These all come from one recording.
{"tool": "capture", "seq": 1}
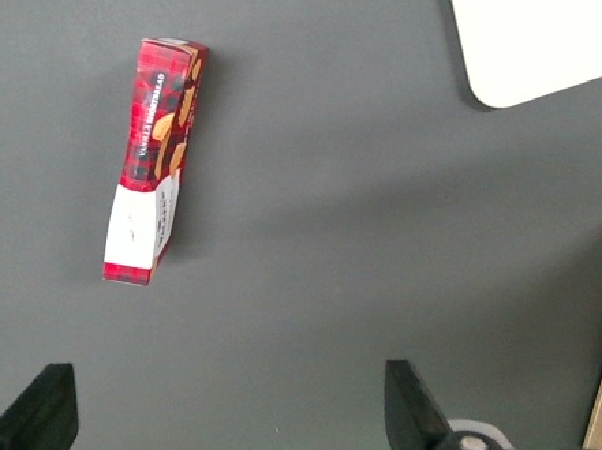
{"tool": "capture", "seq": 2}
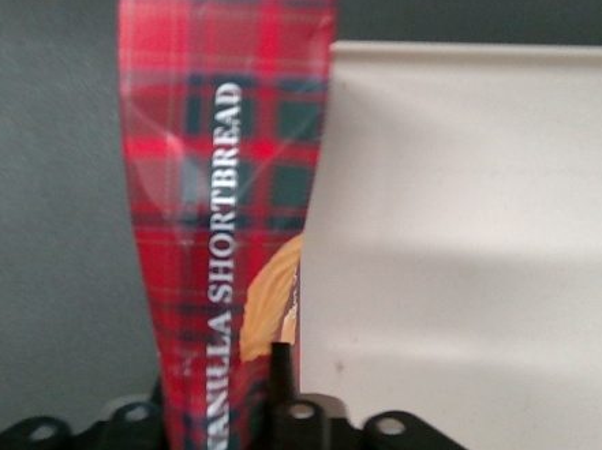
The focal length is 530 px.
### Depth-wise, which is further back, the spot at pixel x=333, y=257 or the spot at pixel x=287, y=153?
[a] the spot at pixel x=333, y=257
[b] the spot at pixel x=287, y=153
[a]

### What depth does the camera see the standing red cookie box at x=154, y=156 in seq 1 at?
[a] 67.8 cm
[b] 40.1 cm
[b]

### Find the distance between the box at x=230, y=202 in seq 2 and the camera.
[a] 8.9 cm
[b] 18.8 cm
[a]

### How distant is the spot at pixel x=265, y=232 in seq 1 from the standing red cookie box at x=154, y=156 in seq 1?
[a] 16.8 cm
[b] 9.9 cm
[a]

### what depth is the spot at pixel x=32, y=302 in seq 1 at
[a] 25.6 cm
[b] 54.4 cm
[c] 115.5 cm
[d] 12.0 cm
[b]

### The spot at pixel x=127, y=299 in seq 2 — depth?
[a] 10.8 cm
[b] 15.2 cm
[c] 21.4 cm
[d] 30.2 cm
[c]

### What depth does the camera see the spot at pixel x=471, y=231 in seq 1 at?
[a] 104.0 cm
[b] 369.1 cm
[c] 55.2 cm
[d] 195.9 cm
[c]

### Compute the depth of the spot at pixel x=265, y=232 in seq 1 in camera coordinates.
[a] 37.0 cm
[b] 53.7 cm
[b]

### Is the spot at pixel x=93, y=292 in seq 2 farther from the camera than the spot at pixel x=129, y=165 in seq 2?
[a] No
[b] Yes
[b]

